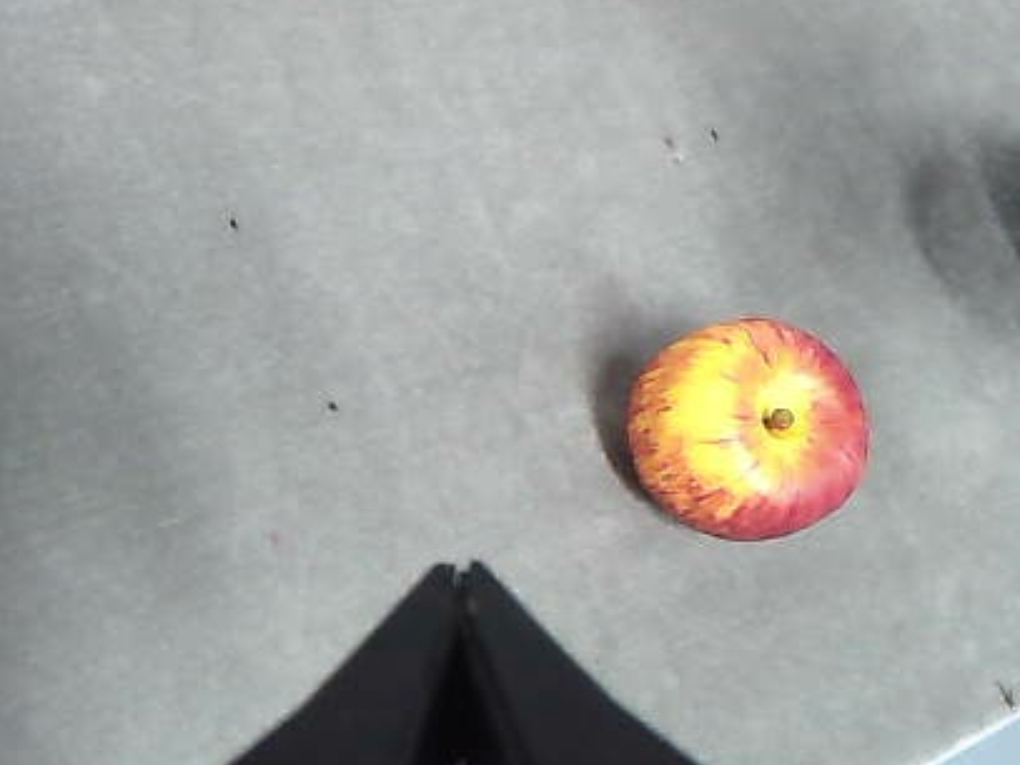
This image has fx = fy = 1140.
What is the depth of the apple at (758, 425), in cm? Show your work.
Actual size ≈ 7.6 cm
Endpoints: (638, 466), (859, 392)
Size in pixels = √((859 - 638)² + (466 - 392)²) = 233 px
Depth = focal length · actual size / size in pixels = 1140 · 7.6 / 233 = 37.2 cm
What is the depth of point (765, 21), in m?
0.523
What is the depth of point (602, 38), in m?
0.483
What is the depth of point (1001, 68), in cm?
56.9
